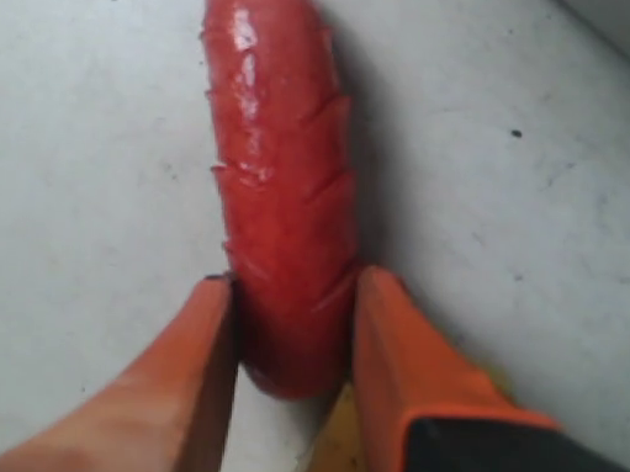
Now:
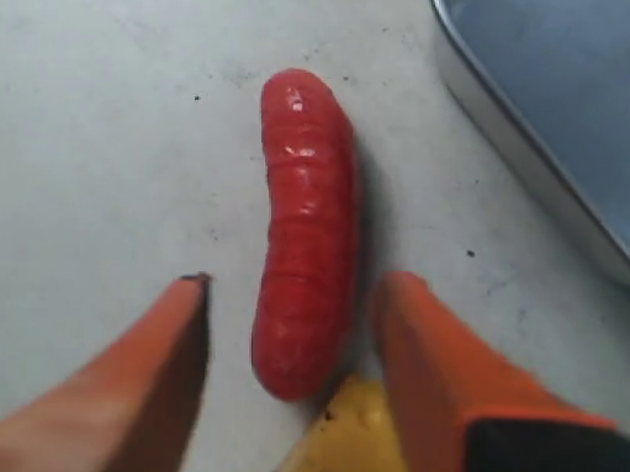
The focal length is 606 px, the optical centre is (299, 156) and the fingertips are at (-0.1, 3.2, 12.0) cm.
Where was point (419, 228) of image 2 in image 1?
[438, 113]
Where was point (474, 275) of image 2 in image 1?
[525, 162]
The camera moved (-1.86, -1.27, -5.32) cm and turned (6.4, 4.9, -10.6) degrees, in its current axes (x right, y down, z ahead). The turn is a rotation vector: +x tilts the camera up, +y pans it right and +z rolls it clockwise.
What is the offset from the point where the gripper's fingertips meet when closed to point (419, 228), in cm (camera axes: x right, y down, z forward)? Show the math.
Match in image 1: (438, 113)
Lens distortion: small
Corrected for the turn = (438, 113) rotated by (-6.4, -4.9, 10.6) degrees = (384, 202)
Disparity in x = 384 - 419 = -35 px
Pixels from centre = 384 - 299 = 85 px
Depth = (focal length * move right - pixels from centre * move ahead) / disparity = (606 * (-1.86) - 85 * (-5.32)) / (-35) = (-1127.16 - (-452.2)) / (-35) = -674.96 / (-35) = 19.3 cm
Right of the camera = (x - centre x) * depth / focal length = (419 - 299) * 19.3 / 606 = 3.8 cm
Down from the camera = (y - centre y) * depth / focal length = (228 - 156) * 19.3 / 606 = 2.3 cm
Offset = (right, down, depth) - fingertips = (3.8, 2.3, 19.3) - (-0.1, 3.2, 12.0) = (3.9, -0.9, 7.3) cm
Is that point where the fingertips would close? no
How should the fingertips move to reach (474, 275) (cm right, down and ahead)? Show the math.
Match in image 1: (525, 162)
Lens distortion: small
Corrected for the turn = (525, 162) rotated by (-6.4, -4.9, 10.6) degrees = (459, 265)
Disparity in x = 459 - 474 = -15 px
Pixels from centre = 459 - 299 = 160 px
Depth = (focal length * move right - pixels from centre * move ahead) / disparity = (606 * (-1.86) - 160 * (-5.32)) / (-15) = (-1127.16 - (-851.2)) / (-15) = -275.96 / (-15) = 18.4 cm
Right of the camera = (x - centre x) * depth / focal length = (474 - 299) * 18.4 / 606 = 5.3 cm
Down from the camera = (y - centre y) * depth / focal length = (275 - 156) * 18.4 / 606 = 3.6 cm
Offset = (right, down, depth) - fingertips = (5.3, 3.6, 18.4) - (-0.1, 3.2, 12.0) = (5.4, 0.4, 6.4) cm
Is that point where the fingertips would close? no
